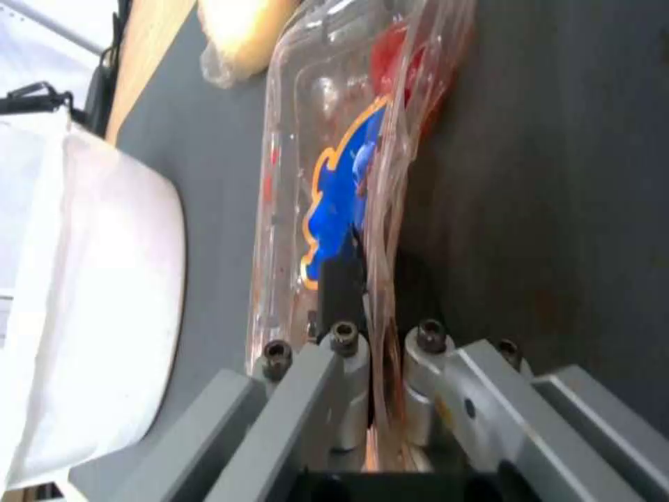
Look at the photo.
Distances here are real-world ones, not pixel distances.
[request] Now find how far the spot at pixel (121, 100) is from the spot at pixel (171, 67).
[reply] 24.7 centimetres
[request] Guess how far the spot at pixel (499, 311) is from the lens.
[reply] 11.2 centimetres
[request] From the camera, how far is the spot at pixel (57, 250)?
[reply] 20.4 centimetres
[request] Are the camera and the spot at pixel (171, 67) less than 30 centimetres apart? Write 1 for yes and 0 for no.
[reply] 0
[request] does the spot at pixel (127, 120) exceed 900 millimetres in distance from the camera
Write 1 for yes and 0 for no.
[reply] 0
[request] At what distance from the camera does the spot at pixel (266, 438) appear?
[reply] 6.3 centimetres
